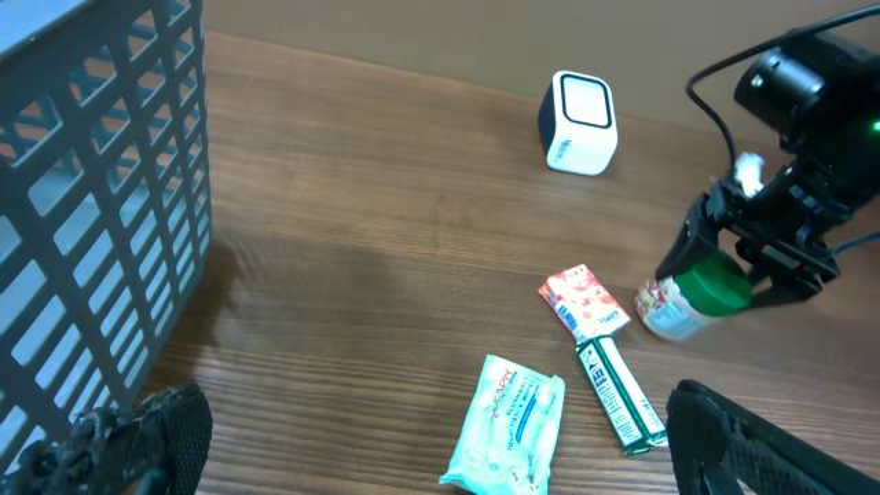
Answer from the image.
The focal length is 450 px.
**Question:** What is the position of the green packet in inches, measured from the camera along the axes x right, y down, z forward?
**Answer:** [6.1, 5.6, 14.0]

**Question:** What are the camera-frame x, y, z coordinates of the jar, in inches? The axes are x right, y down, z forward.
**Answer:** [8.6, 1.9, 15.9]

